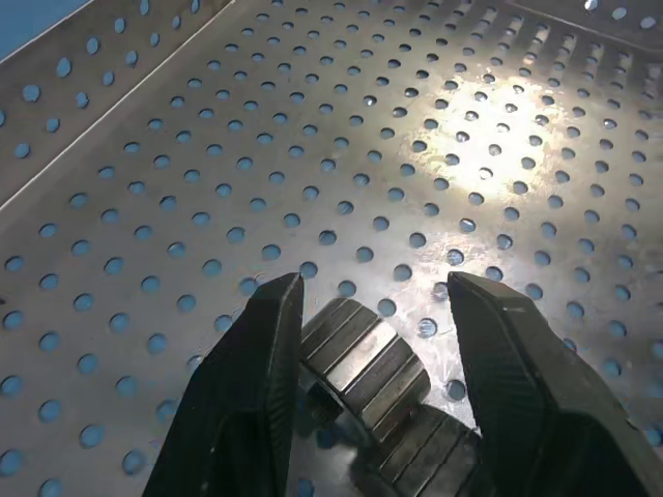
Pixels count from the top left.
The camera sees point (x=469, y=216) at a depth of 15.8 cm.
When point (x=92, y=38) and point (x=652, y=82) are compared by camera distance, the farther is point (x=652, y=82).
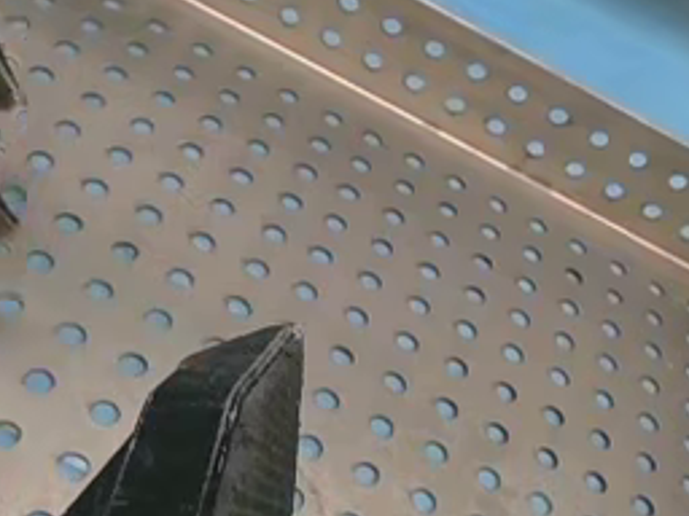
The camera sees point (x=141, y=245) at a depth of 24.6 cm.
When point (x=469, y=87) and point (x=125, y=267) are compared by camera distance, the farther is point (x=469, y=87).
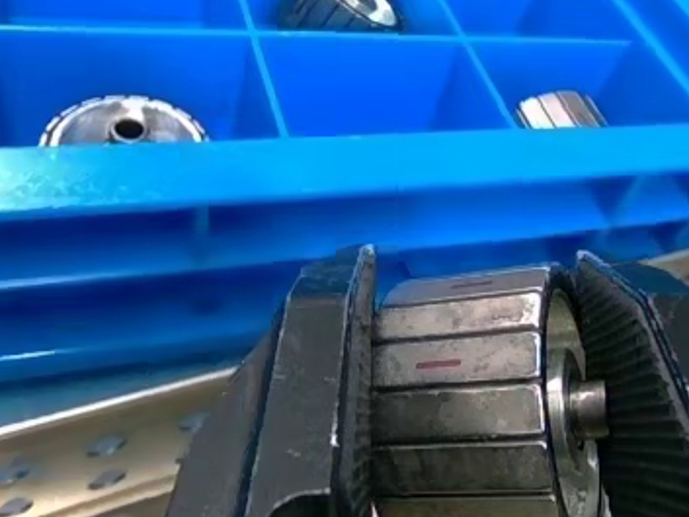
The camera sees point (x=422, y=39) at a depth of 18.6 cm.
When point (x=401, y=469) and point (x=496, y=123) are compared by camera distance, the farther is point (x=496, y=123).
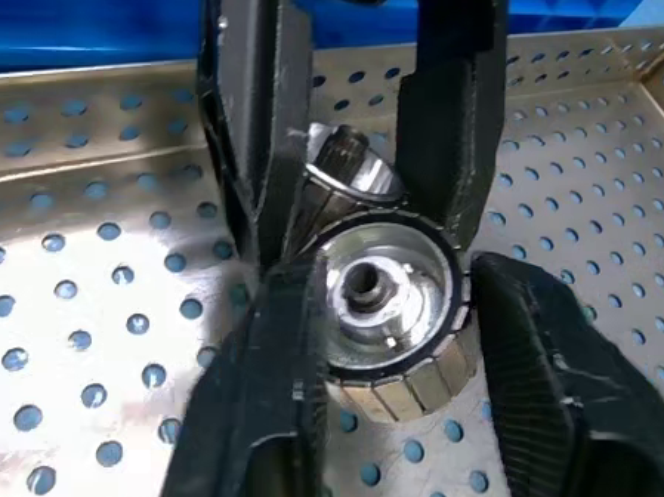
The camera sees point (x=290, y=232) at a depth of 10.8 cm.
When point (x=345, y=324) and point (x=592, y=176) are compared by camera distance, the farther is point (x=592, y=176).
